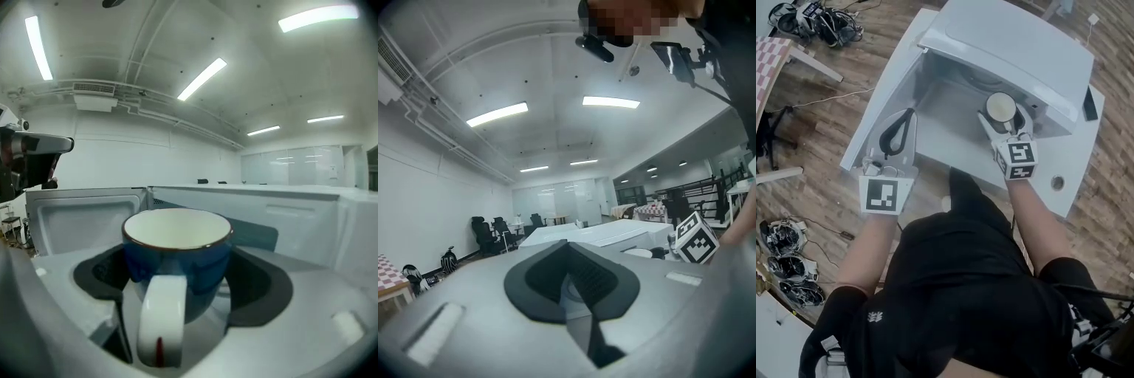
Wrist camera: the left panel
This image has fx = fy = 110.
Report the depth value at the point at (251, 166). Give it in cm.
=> Depth: 528.8 cm.
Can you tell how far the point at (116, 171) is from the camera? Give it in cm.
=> I'd estimate 255.4 cm.
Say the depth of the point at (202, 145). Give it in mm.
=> 4344 mm or so.
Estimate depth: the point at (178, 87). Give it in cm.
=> Approximately 253.3 cm.
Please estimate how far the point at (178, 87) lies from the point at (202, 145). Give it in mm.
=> The distance is about 2301 mm.
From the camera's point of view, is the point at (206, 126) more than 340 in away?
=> nope
